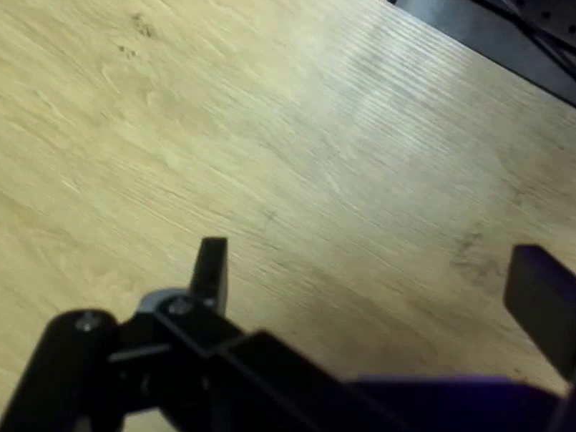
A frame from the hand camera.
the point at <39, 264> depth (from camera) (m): 0.483
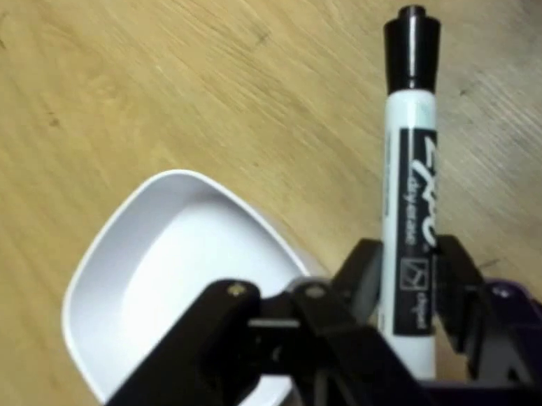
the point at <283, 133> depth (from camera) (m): 0.397
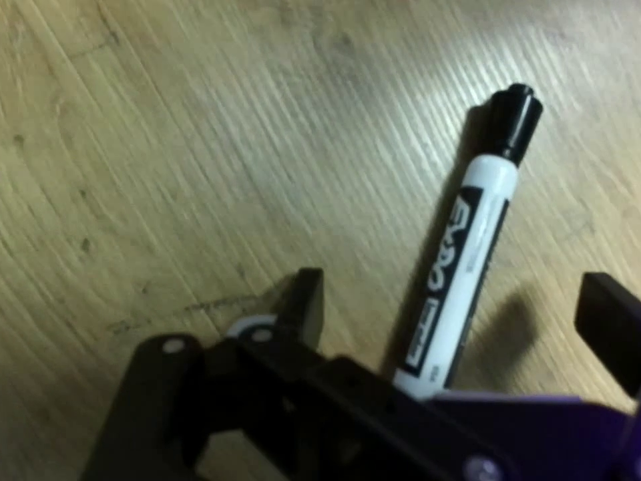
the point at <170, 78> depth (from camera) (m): 0.157
